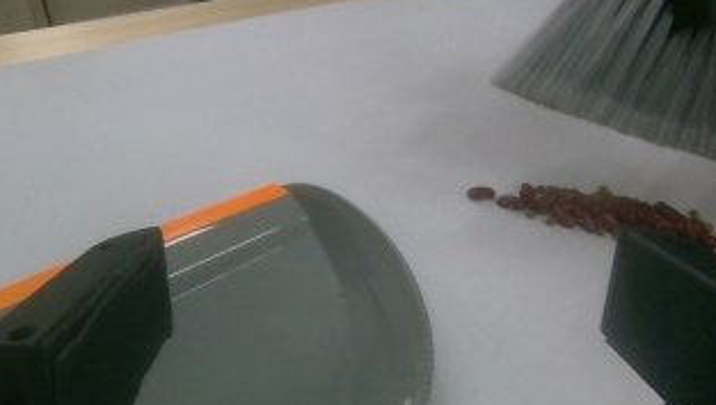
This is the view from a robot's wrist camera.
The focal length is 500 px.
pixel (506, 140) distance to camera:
32.5 centimetres.
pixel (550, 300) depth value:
22.5 centimetres.
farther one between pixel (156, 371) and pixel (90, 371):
Pixel (156, 371).
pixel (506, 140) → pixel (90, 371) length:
29.8 centimetres.
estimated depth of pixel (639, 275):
7.9 centimetres.
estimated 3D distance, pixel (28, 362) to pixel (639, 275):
8.6 centimetres.
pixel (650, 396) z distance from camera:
19.4 centimetres.
